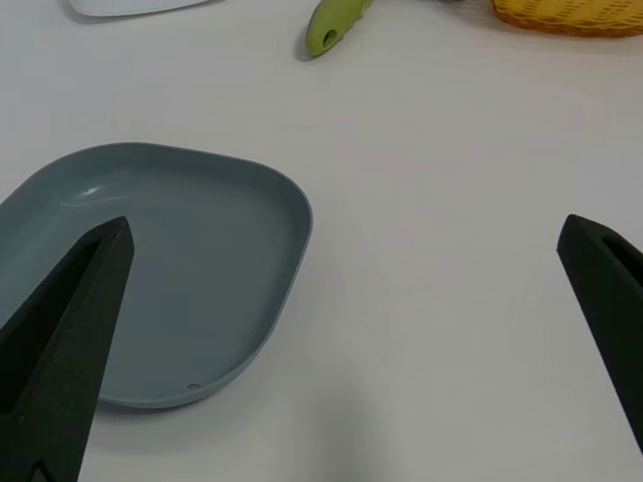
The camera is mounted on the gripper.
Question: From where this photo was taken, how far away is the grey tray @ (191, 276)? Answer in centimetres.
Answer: 23.5 cm

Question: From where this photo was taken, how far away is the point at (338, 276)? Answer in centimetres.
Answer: 24.0 cm

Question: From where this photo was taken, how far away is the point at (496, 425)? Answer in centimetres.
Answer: 19.2 cm

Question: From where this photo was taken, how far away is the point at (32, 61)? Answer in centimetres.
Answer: 37.8 cm

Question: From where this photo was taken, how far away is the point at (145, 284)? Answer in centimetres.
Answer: 23.0 cm

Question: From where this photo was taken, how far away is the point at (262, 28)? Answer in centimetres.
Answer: 43.1 cm

